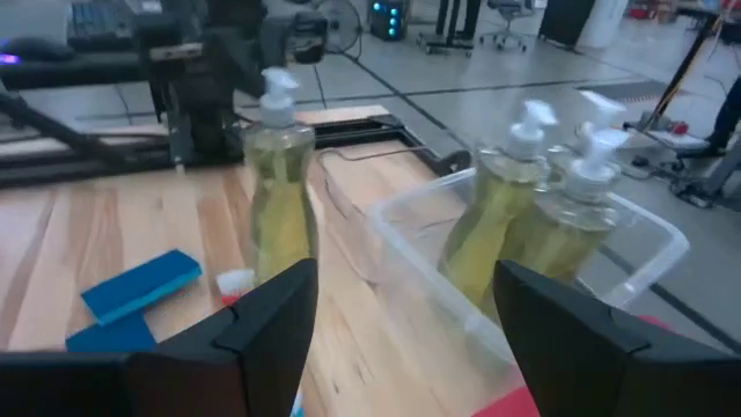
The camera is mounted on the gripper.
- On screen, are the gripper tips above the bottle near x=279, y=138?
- No.
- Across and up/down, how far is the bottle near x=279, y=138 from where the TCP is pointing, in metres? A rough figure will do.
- 0.09 meters to the left and 0.00 meters up in the end effector's frame.
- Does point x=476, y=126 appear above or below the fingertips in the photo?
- In the photo, point x=476, y=126 is above the fingertips.
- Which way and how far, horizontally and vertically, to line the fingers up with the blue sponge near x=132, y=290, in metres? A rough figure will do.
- The offset is 0.26 meters to the left and 0.16 meters down.
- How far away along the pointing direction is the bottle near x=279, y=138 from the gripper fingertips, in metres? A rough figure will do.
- Estimated 0.23 meters.
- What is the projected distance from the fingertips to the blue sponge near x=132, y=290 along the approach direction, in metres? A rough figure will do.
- Looks like 0.24 meters.
